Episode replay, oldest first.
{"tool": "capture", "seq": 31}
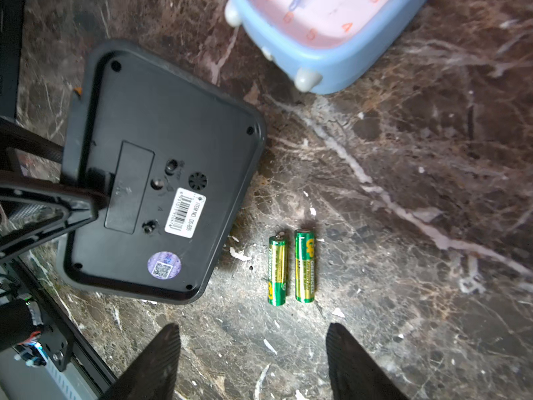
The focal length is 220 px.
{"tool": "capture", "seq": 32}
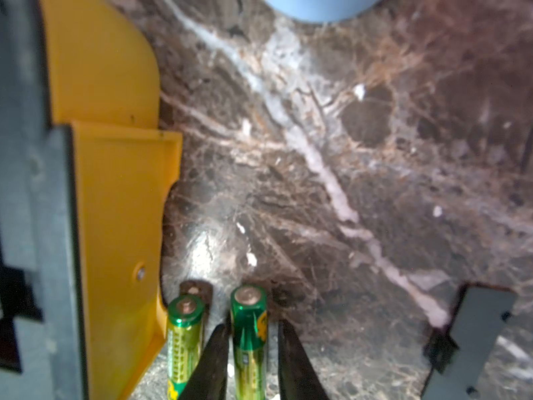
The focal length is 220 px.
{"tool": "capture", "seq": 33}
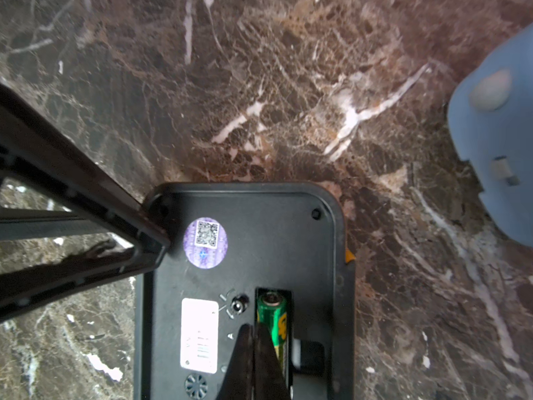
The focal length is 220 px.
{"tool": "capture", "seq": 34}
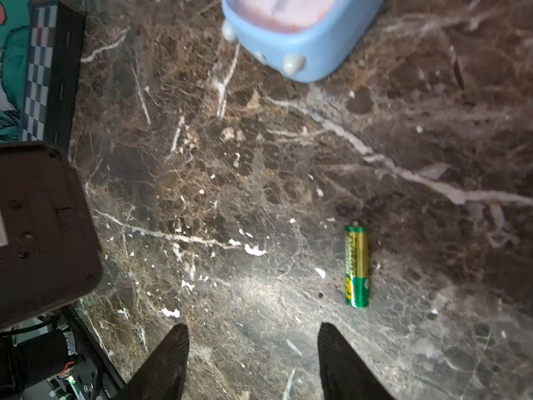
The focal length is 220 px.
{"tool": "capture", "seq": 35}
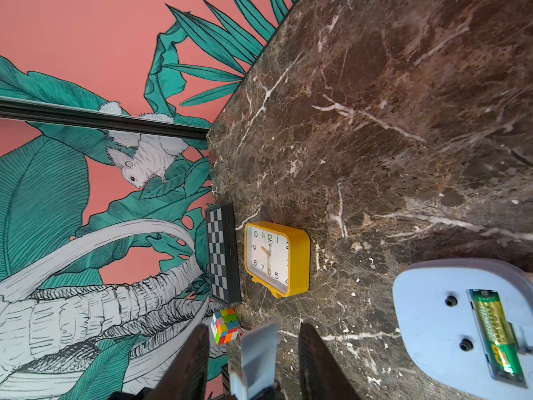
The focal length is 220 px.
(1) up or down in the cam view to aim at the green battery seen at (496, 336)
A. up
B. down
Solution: B. down
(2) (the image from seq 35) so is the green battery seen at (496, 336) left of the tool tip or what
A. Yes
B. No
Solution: B. No
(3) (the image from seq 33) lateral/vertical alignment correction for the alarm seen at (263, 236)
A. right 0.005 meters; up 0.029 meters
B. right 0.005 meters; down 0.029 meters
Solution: A. right 0.005 meters; up 0.029 meters
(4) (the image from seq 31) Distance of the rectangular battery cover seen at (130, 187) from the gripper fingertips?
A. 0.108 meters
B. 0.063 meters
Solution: A. 0.108 meters
